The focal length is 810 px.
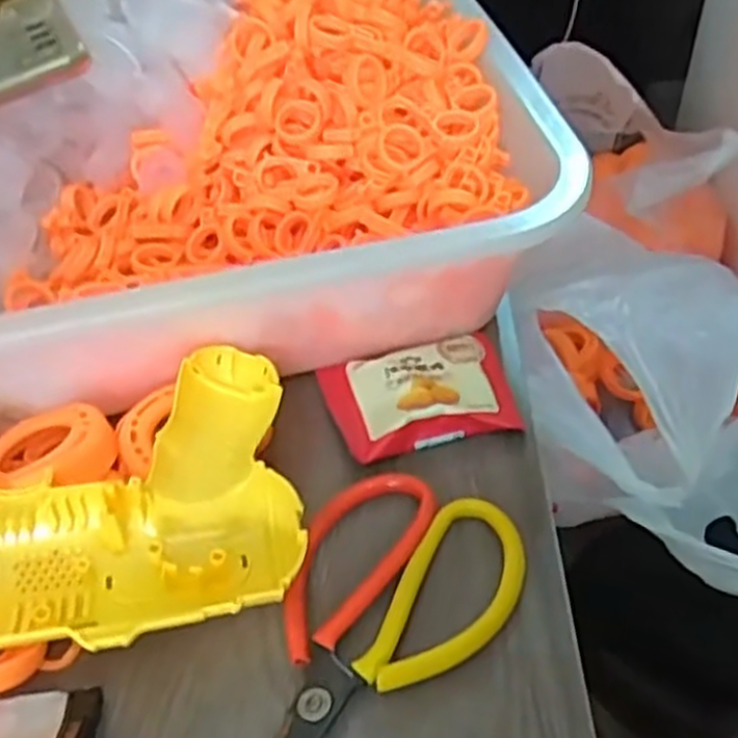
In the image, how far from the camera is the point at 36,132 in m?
0.453

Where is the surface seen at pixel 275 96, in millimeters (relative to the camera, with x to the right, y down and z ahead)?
(-46, -138, 440)

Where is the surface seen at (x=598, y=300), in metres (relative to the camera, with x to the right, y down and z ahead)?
(0.153, -0.045, 0.539)

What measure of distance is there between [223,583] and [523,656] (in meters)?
0.124

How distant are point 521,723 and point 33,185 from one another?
369 mm

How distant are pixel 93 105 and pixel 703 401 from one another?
391 mm

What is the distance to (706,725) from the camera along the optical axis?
0.531 m

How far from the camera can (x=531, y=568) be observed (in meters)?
0.321

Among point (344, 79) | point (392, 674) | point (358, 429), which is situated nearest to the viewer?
point (392, 674)

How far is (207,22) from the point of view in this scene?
1.519ft

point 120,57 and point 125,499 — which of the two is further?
point 120,57

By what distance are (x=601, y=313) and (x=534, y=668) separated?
296 mm

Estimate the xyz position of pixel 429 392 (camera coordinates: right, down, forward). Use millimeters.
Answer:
(28, 11, 371)

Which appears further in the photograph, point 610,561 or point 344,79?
point 610,561

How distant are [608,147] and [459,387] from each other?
0.619 m

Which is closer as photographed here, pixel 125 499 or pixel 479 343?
pixel 125 499

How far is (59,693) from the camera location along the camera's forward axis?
30.2 cm

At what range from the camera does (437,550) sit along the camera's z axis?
1.085 feet

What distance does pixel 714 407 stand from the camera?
494 millimetres

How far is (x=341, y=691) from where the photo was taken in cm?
28.7

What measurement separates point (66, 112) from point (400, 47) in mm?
178

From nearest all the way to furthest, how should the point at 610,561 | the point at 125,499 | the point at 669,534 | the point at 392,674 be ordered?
the point at 392,674 < the point at 125,499 < the point at 669,534 < the point at 610,561

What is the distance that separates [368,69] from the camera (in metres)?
0.431
